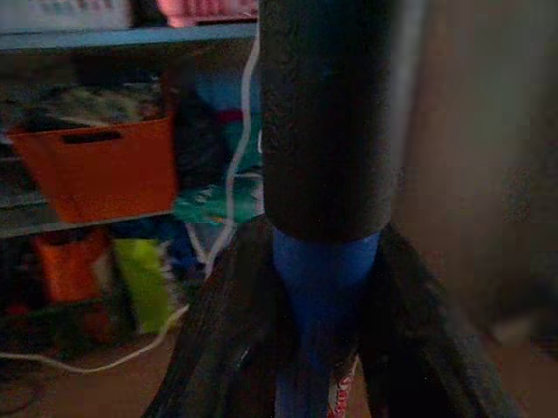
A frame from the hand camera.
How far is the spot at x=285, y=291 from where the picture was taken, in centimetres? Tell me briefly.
About 6.8 centimetres.
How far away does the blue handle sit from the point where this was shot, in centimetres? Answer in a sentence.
It's about 6.6 centimetres away.
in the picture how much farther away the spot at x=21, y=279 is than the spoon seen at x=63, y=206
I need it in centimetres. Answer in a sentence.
I don't see the spoon anywhere in the frame.
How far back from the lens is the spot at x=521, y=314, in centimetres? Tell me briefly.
Estimated at 97.4 centimetres.
